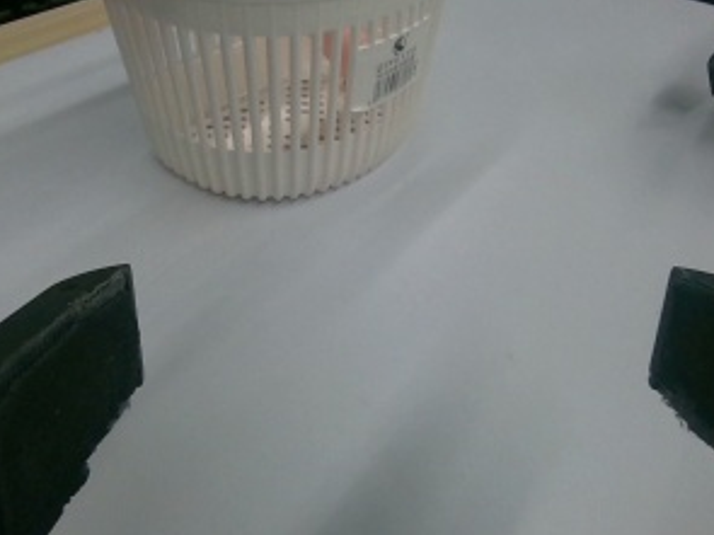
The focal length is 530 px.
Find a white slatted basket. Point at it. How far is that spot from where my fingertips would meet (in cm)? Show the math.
Where the fingertips would meet: at (393, 284), depth ≈ 11.4 cm
White slatted basket: at (279, 68), depth ≈ 19.6 cm
Forward = object depth - fingertip depth = 19.6 - 11.4 = 8.2 cm
Right of the fingertips ≈ -3.5 cm
Down from the fingertips ≈ -7.5 cm
Distance = √(forward² + right² + down²) = √(8.2² + (-3.5)² + (-7.5)²) = 11.7 cm
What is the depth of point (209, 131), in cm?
22.0
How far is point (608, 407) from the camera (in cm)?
19.0
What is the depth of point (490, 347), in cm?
20.4
